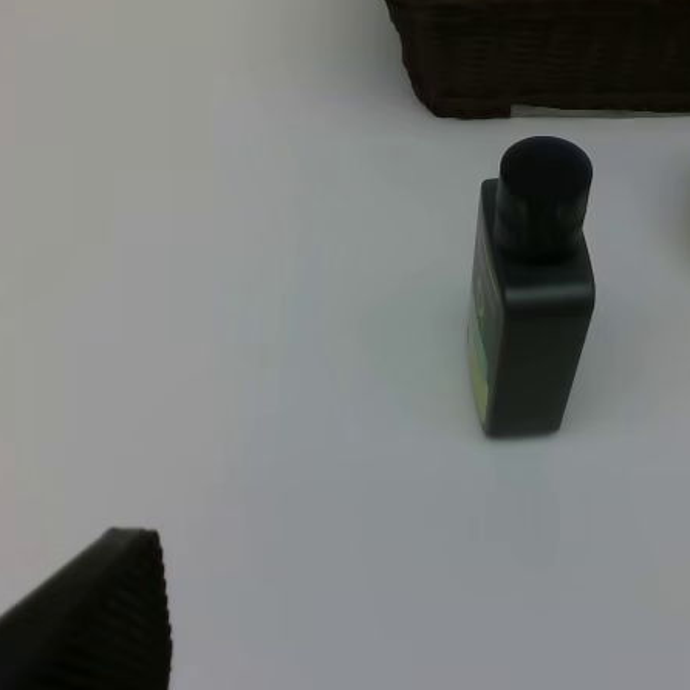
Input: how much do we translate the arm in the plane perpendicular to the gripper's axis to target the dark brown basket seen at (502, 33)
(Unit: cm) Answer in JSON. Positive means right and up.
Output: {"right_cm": 4.0, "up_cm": 2.5}
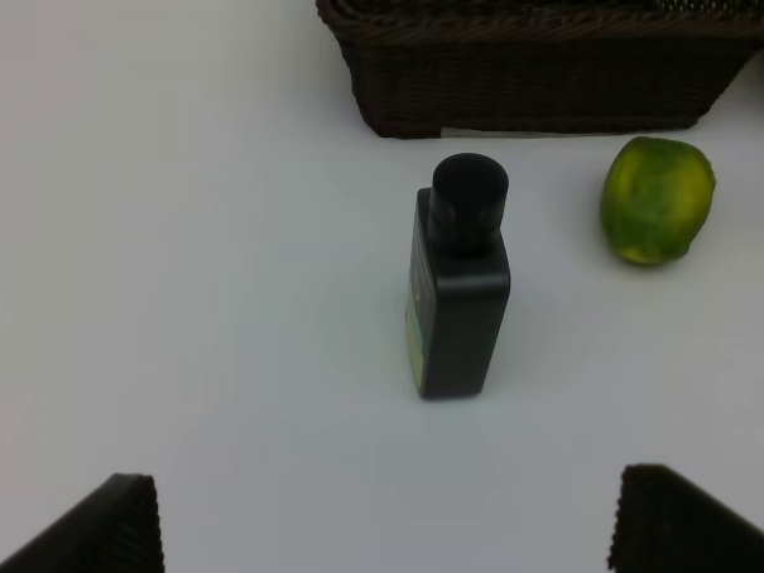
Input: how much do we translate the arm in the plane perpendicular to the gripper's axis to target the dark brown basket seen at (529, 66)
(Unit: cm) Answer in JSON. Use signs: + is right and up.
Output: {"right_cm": 9.9, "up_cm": 2.6}
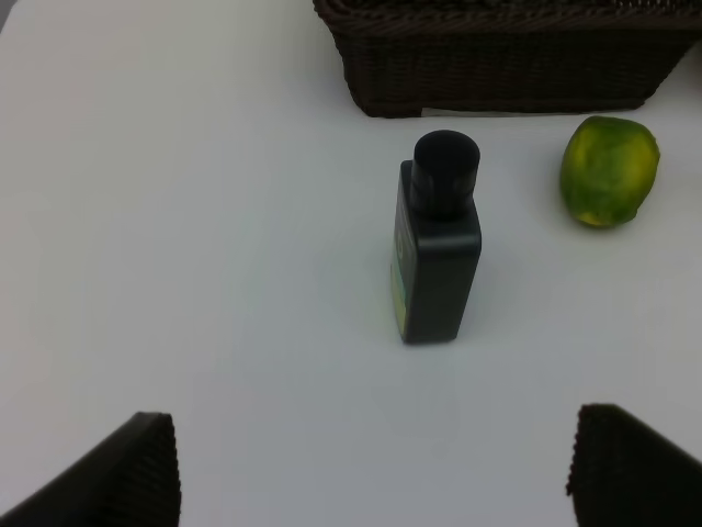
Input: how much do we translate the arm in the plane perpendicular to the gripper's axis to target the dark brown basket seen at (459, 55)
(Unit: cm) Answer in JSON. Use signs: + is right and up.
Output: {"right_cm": 7.1, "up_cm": 2.8}
